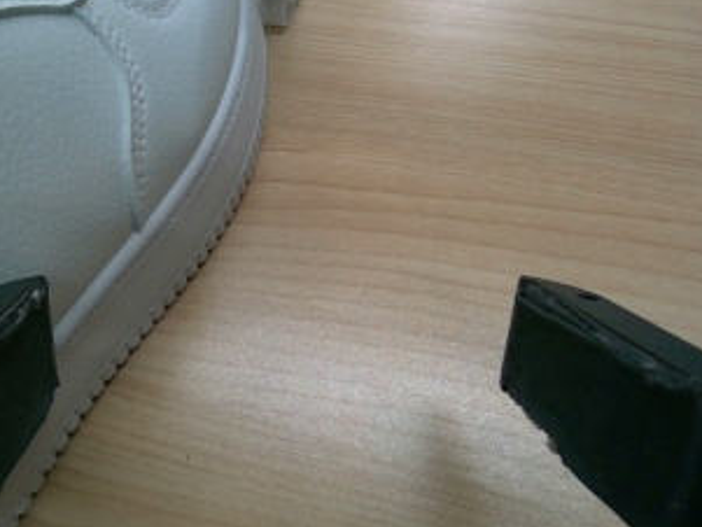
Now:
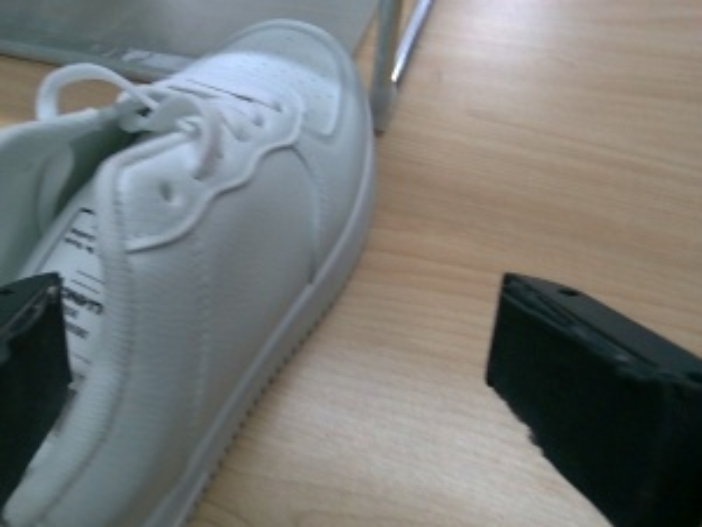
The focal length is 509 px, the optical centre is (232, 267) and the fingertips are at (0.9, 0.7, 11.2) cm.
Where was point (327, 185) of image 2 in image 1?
[149, 73]
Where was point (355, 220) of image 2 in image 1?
[217, 133]
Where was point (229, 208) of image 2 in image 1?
out of view
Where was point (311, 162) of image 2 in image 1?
[114, 37]
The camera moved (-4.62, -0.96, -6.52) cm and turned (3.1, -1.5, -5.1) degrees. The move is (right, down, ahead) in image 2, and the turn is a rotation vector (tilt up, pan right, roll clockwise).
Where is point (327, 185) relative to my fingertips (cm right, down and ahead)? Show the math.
Same point in image 1: (149, 73)
Lens distortion: small
Without the rotation = (149, 73) rotated by (-3.1, 1.5, 5.1) degrees = (180, 99)
Shift in x = 180 - 327 = -147 px
Pixels from centre = 180 - 232 = -52 px
Depth = (focal length × move right - pixels from centre × move ahead) / shift = (509 × (-4.62) - (-52) × (-6.52)) / (-147) = (-2351.58 - 339.04) / (-147) = -2690.62 / (-147) = 18.3 cm
Right of the camera = (x - centre x) × depth / focal length = (327 - 232) × 18.3 / 509 = 3.4 cm
Down from the camera = (y - centre y) × depth / focal length = (185 - 267) × 18.3 / 509 = -2.9 cm
From the fingertips = (right, down, depth) - fingertips = (3.4, -2.9, 18.3) - (0.9, 0.7, 11.2) = (2.5, -3.6, 7.1) cm
Between the fingers? no
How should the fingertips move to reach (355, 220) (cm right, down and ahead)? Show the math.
Same point in image 1: (217, 133)
Lens distortion: small
Without the rotation = (217, 133) rotated by (-3.1, 1.5, 5.1) degrees = (241, 162)
Shift in x = 241 - 355 = -114 px
Pixels from centre = 241 - 232 = 9 px
Depth = (focal length × move right - pixels from centre × move ahead) / shift = (509 × (-4.62) - 9 × (-6.52)) / (-114) = (-2351.58 - (-58.68)) / (-114) = -2292.9 / (-114) = 20.1 cm
Right of the camera = (x - centre x) × depth / focal length = (355 - 232) × 20.1 / 509 = 4.9 cm
Down from the camera = (y - centre y) × depth / focal length = (220 - 267) × 20.1 / 509 = -1.9 cm
From the fingertips = (right, down, depth) - fingertips = (4.9, -1.9, 20.1) - (0.9, 0.7, 11.2) = (4.0, -2.6, 8.9) cm
Between the fingers? no
